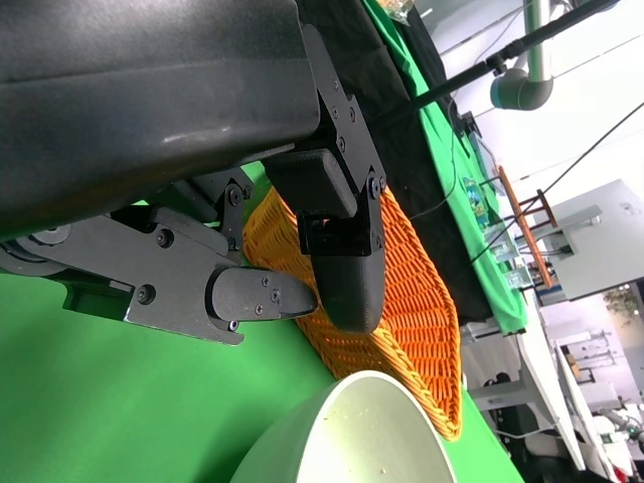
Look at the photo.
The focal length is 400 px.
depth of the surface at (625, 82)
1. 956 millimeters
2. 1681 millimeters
2. 1681 millimeters
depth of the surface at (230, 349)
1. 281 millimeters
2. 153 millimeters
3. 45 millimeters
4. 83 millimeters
1. 281 millimeters
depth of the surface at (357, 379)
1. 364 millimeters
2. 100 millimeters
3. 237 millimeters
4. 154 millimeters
3. 237 millimeters
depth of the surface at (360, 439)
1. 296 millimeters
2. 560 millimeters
1. 296 millimeters
